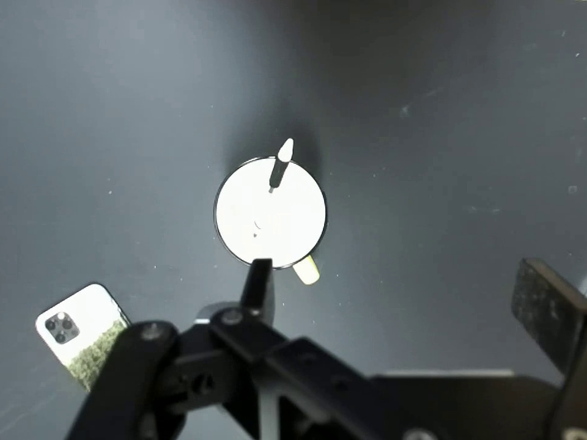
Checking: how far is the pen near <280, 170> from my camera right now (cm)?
36.6 cm
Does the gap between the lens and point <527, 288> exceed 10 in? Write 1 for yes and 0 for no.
0
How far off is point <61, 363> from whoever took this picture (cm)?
46.8 cm
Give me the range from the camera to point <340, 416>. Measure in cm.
7.5 cm
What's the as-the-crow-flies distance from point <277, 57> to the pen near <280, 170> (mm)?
140 mm
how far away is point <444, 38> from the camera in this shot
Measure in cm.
45.0 cm
